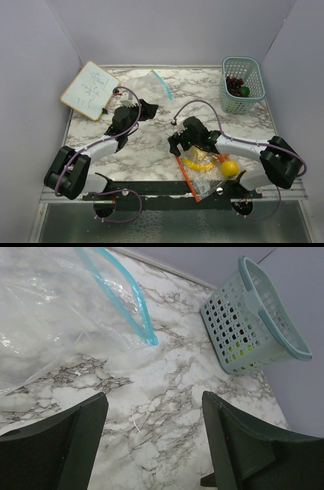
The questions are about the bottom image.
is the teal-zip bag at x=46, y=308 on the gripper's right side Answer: no
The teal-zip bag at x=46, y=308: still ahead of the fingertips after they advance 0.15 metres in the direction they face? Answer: no
